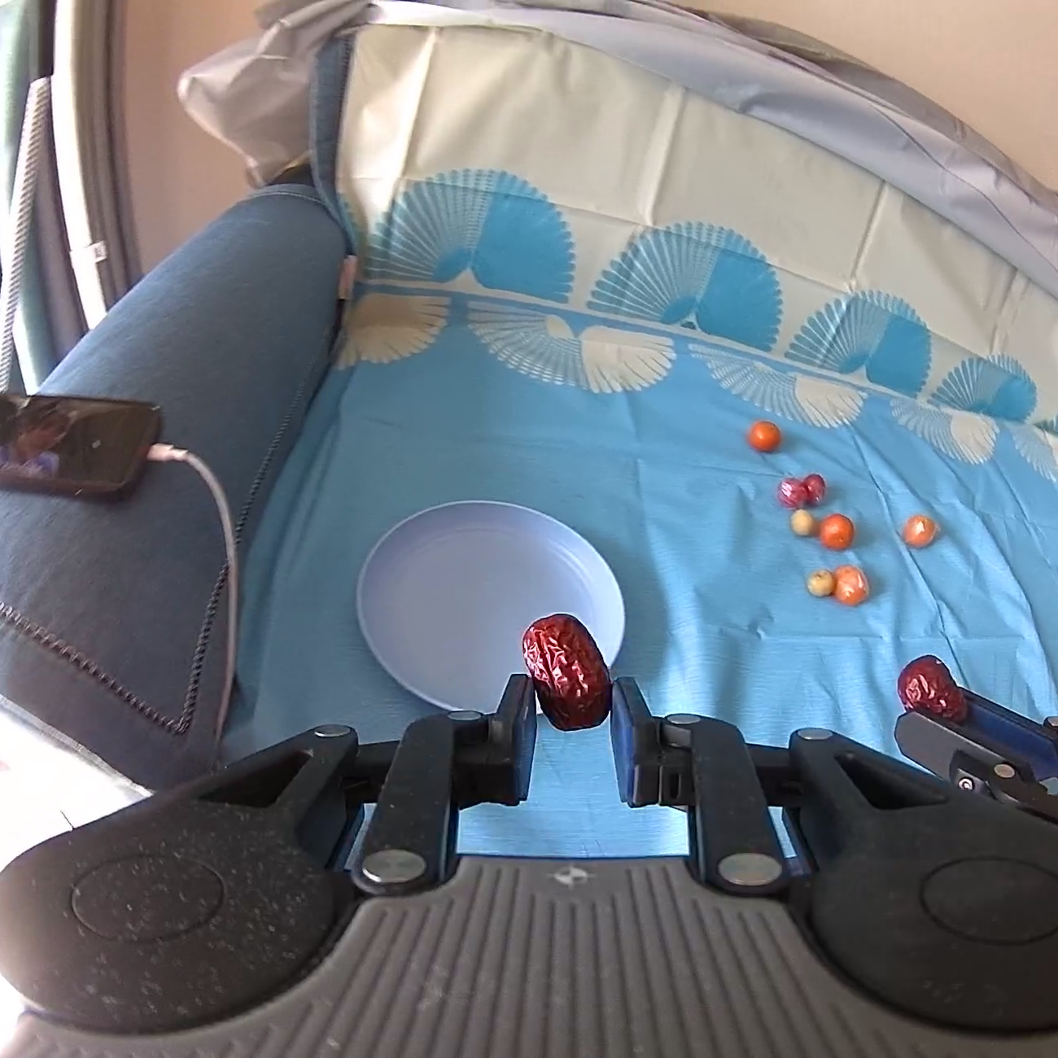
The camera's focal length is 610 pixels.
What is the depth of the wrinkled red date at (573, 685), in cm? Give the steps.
True size ≈ 3.1 cm
Endpoints: (547, 616), (589, 727)
Size in pixels = √((589 - 547)² + (727 - 616)²) = 119 px
Depth = focal length × true size / size in pixels = 610 × 3.1 / 119 = 15.9 cm
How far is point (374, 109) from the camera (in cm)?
56.0
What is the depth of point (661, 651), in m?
0.469
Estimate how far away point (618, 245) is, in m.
0.703
